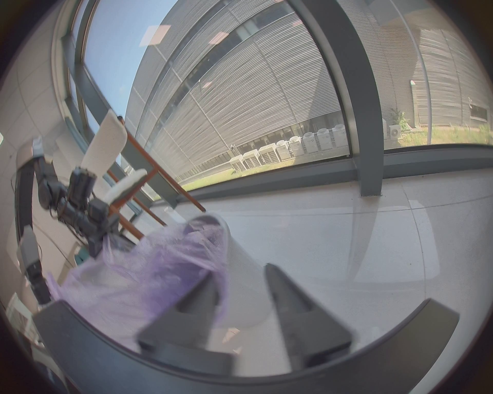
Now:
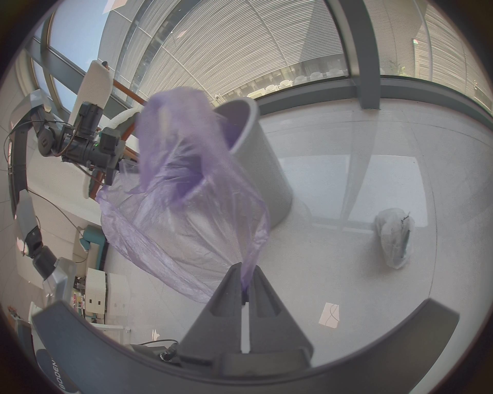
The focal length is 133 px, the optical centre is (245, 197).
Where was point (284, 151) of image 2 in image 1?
[279, 244]
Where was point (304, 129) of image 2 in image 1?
[301, 220]
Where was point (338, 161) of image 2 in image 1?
[330, 266]
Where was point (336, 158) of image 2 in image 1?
[329, 261]
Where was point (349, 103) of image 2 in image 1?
[349, 188]
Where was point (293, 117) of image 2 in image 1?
[292, 202]
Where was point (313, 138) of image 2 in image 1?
[309, 233]
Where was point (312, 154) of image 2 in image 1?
[305, 253]
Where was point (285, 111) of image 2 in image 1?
[285, 192]
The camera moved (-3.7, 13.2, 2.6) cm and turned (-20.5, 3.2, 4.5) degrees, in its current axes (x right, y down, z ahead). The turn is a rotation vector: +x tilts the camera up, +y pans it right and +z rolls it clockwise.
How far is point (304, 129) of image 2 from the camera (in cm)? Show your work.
Match in image 1: (301, 220)
Lens distortion: too large to triangulate
Depth by eye ≈ 38.4 cm
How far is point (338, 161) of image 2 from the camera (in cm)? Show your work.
Match in image 1: (330, 266)
Lens distortion: too large to triangulate
Depth by eye ≈ 28.2 cm
